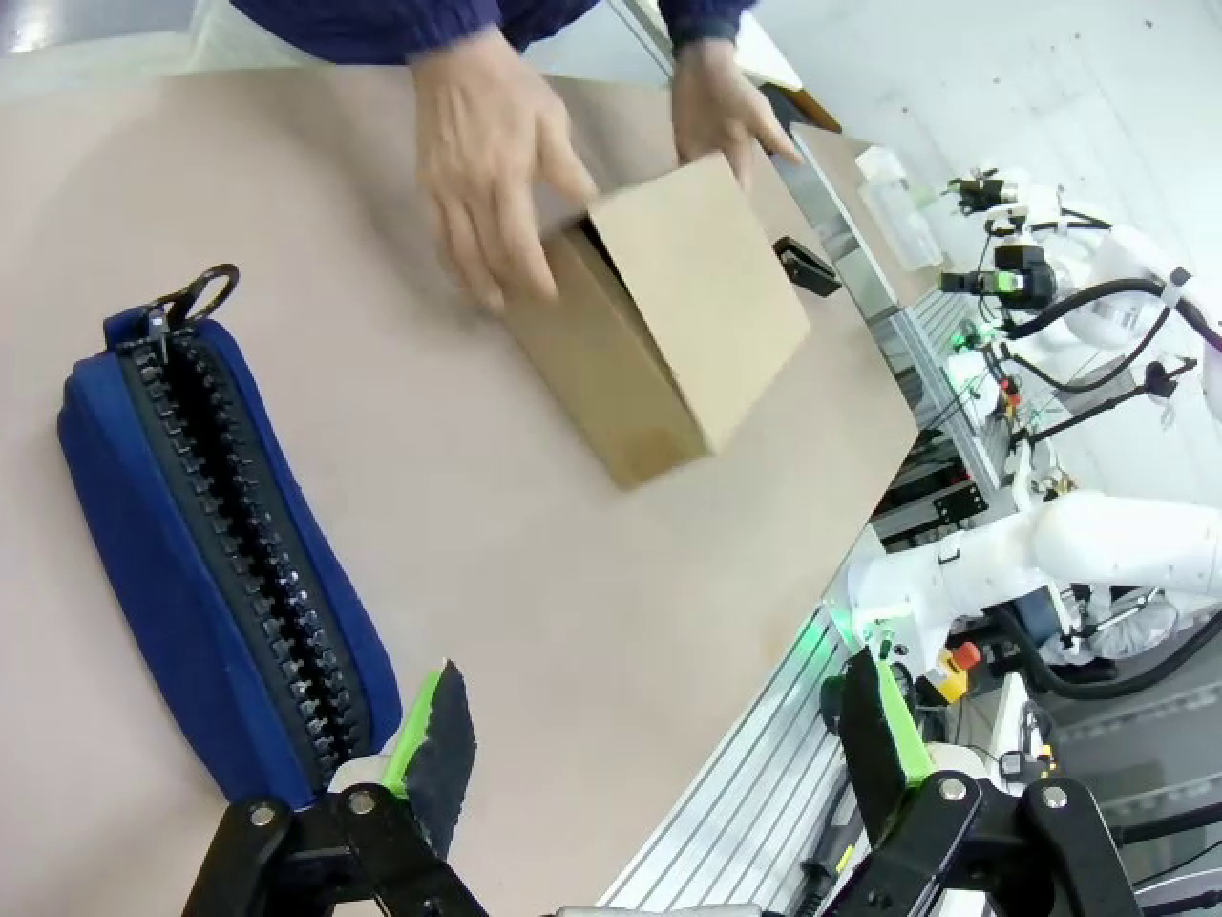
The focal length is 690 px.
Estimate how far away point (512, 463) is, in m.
0.447
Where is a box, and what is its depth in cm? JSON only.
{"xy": [676, 319], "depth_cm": 44.5}
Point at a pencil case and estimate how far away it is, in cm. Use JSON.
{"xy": [252, 629], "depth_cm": 21.2}
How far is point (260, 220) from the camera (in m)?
0.373
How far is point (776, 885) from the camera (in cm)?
66.0
